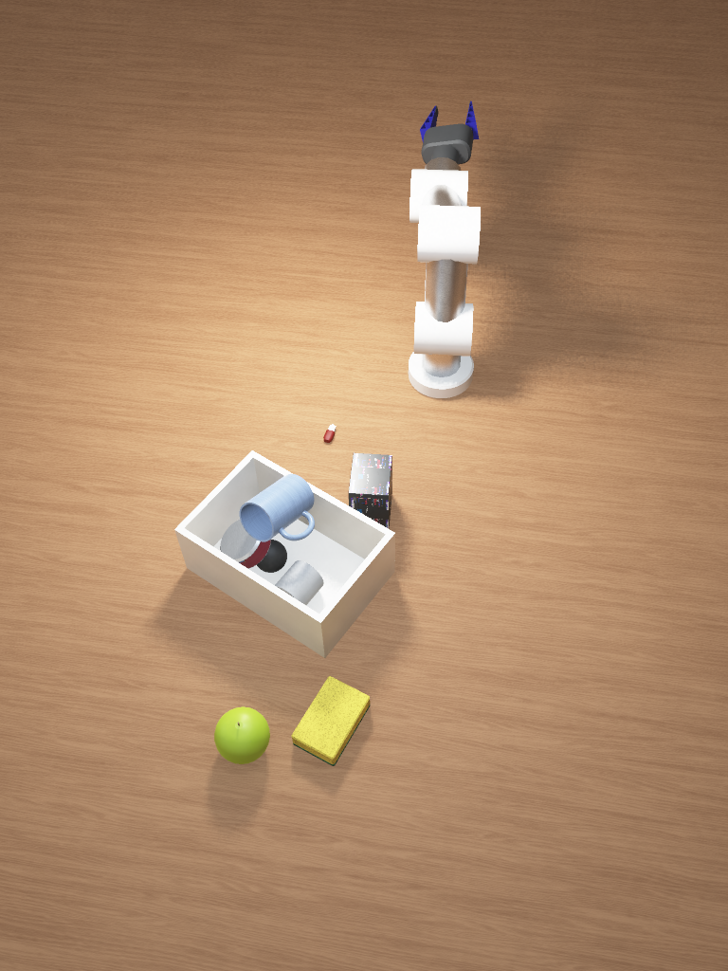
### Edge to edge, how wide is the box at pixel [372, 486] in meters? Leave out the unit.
0.07

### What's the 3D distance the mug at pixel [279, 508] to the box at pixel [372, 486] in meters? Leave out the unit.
0.17

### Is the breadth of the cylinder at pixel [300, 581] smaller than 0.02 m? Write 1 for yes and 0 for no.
0

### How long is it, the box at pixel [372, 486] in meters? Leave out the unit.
0.11

